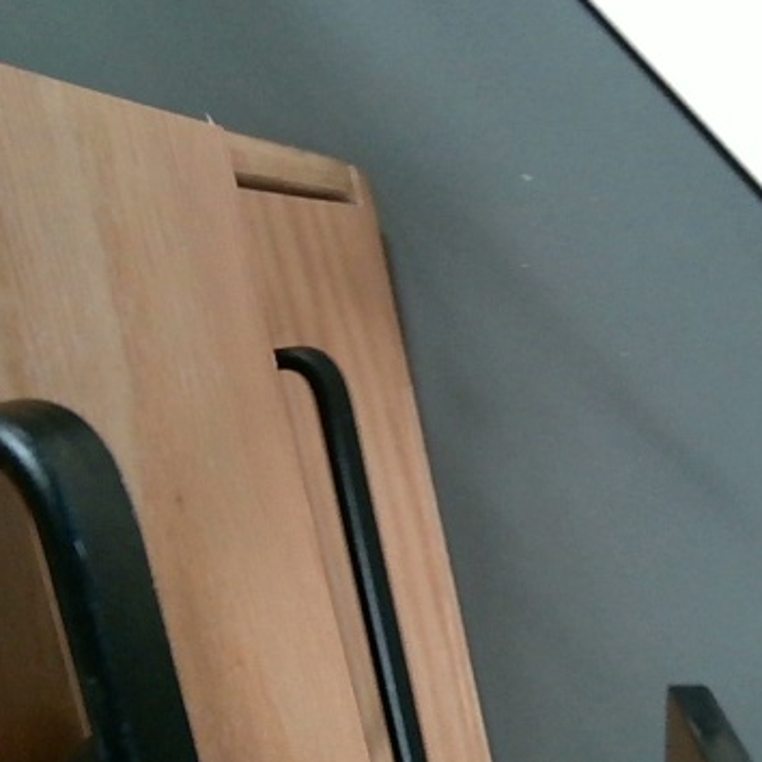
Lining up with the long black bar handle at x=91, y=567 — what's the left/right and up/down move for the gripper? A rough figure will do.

40 millimeters left; 39 millimeters up

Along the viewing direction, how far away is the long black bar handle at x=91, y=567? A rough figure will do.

110 millimeters

